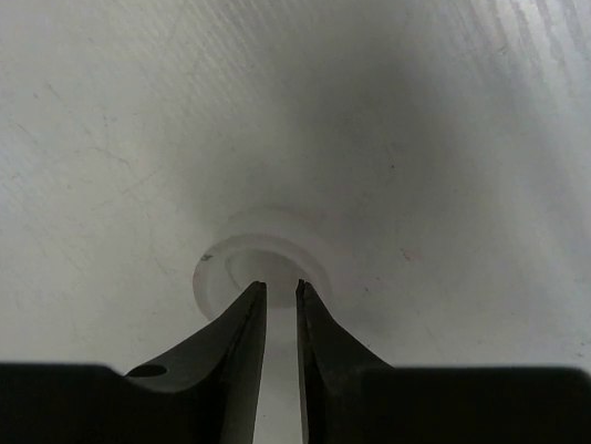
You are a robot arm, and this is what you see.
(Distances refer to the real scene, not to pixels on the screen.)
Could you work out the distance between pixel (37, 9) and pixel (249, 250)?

4.2 inches

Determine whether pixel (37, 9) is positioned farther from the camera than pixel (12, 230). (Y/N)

N

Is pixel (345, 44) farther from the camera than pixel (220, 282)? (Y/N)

N

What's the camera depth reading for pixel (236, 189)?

6.2 inches

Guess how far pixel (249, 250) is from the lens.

6.6 inches

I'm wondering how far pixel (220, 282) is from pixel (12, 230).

3.8 inches

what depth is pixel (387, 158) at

5.5 inches

